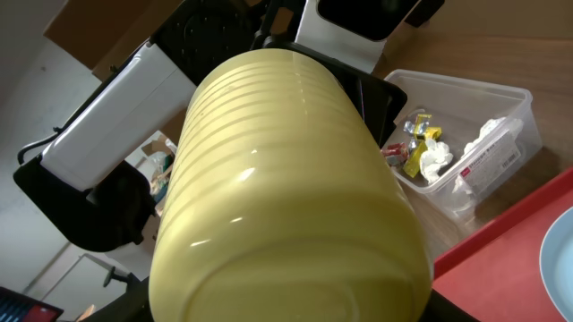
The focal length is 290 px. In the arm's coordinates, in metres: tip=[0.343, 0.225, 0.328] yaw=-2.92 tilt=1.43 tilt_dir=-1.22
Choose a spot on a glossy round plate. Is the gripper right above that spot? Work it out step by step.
Glossy round plate: pixel (556, 256)
Going straight down, the gripper lands: below the picture
Gap right in the picture ~ 0.099 m
Gap up in the picture ~ 0.140 m
Picture right, in the arm's axes = (cos(yaw), sin(yaw)) = (cos(-2.92), sin(-2.92)) = (-0.976, -0.220)
Picture up, in the arm's axes = (-sin(yaw), cos(yaw)) = (0.220, -0.976)
Move = gap right * picture right + gap up * picture up = 0.099 * (-0.976, -0.220) + 0.140 * (0.220, -0.976) = (-0.066, -0.158) m
Goal = tip + move = (0.343, 0.225) + (-0.066, -0.158) = (0.277, 0.067) m
Distance to move = sqrt((-0.066)**2 + (-0.158)**2) = 0.171 m
Lined up (within 0.02 m)? 0.171 >= 0.02, so no
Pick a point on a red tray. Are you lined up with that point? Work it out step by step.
Red tray: pixel (488, 275)
Going straight down, the gripper lands: below the picture
Gap right in the picture ~ 0.031 m
Gap up in the picture ~ 0.150 m
Picture right, in the arm's axes = (cos(yaw), sin(yaw)) = (cos(-2.92), sin(-2.92)) = (-0.976, -0.220)
Picture up, in the arm's axes = (-sin(yaw), cos(yaw)) = (0.220, -0.976)
Move = gap right * picture right + gap up * picture up = 0.031 * (-0.976, -0.220) + 0.150 * (0.220, -0.976) = (0.003, -0.153) m
Goal = tip + move = (0.343, 0.225) + (0.003, -0.153) = (0.346, 0.072) m
Distance to move = sqrt(0.003**2 + (-0.153)**2) = 0.153 m
Lined up (within 0.02 m)? 0.153 >= 0.02, so no
